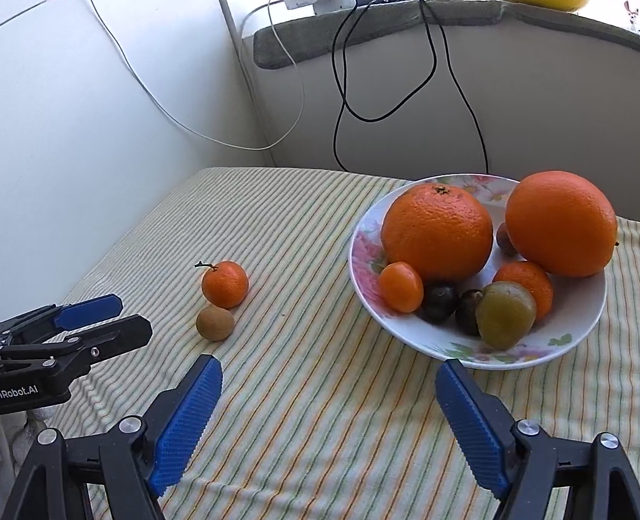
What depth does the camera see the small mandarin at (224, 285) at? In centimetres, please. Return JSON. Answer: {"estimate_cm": 22.8}
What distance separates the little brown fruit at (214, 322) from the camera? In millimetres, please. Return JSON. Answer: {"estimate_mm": 212}
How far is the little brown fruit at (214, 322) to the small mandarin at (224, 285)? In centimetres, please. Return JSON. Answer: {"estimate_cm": 3.0}
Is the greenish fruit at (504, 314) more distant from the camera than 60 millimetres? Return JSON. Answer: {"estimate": true}
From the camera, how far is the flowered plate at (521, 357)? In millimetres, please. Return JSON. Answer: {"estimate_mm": 126}
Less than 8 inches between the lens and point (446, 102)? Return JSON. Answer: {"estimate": false}
